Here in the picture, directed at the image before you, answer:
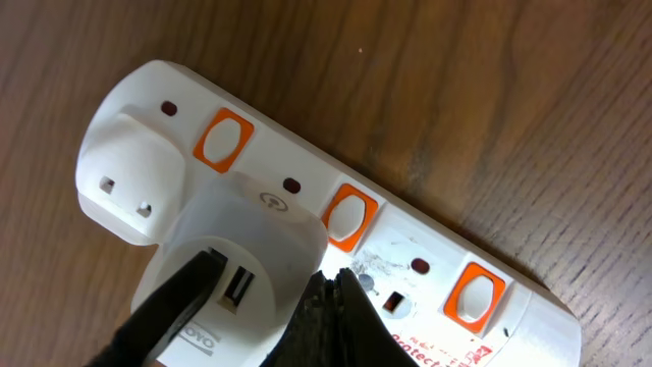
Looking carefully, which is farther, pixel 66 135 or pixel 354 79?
pixel 66 135

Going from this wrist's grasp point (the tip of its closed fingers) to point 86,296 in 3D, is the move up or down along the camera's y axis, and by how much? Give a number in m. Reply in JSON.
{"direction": "down", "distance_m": 0.027}

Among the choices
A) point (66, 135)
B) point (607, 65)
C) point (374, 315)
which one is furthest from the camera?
point (66, 135)

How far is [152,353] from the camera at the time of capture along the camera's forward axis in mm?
71

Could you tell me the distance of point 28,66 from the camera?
0.512ft

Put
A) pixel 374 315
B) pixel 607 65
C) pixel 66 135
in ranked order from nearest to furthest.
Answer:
1. pixel 374 315
2. pixel 607 65
3. pixel 66 135

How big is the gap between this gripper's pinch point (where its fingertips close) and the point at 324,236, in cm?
2.1

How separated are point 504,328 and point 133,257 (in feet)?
0.56

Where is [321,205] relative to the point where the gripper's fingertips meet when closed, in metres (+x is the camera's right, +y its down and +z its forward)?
(0.000, -0.026, 0.025)

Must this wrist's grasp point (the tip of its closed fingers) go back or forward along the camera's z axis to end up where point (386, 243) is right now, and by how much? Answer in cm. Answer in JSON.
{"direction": "forward", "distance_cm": 2.3}

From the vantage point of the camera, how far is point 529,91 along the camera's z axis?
0.12 m

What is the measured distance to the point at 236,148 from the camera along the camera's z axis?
12.2 cm

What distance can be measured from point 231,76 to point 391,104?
68 millimetres

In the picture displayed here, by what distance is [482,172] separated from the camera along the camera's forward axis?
0.425 feet

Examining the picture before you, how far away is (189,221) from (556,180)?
132mm

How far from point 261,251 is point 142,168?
66 millimetres

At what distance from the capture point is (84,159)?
0.13 metres

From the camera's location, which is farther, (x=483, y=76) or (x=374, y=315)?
(x=483, y=76)

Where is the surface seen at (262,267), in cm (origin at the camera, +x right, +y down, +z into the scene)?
(-1.6, 2.3, 9.0)

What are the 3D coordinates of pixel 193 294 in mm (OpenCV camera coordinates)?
(-32, 28, 81)

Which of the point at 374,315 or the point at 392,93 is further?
the point at 392,93

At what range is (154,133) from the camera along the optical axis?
0.395ft

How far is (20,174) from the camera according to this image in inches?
6.66

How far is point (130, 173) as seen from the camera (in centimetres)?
12.5

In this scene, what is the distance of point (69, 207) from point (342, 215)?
145 mm

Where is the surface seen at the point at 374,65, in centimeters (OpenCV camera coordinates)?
(2.0, -4.5, 12.9)

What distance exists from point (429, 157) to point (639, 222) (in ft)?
0.27
